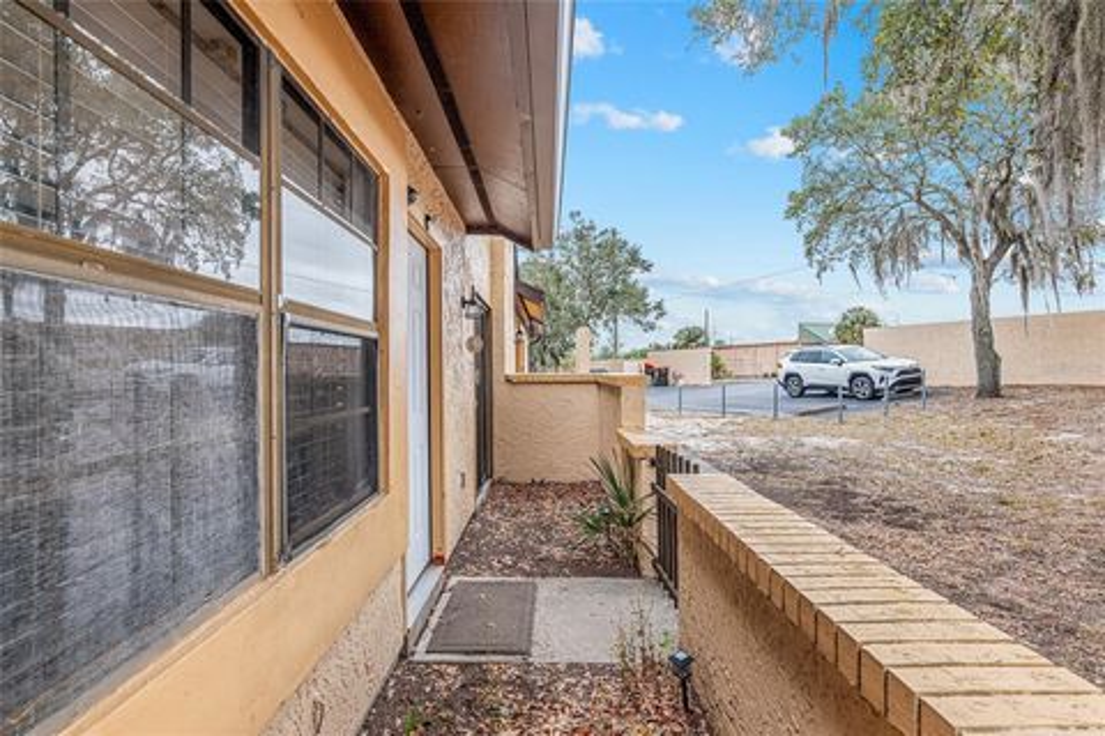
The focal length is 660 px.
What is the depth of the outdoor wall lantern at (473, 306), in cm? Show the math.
Edges: (463, 295), (483, 319)
True size ≈ 31.1 cm
Size in the image = √((483 - 463)² + (319 - 295)²) = 31 px
Depth = focal length · true size / size in the image = 660 · 31.1 / 31 = 662.1 cm
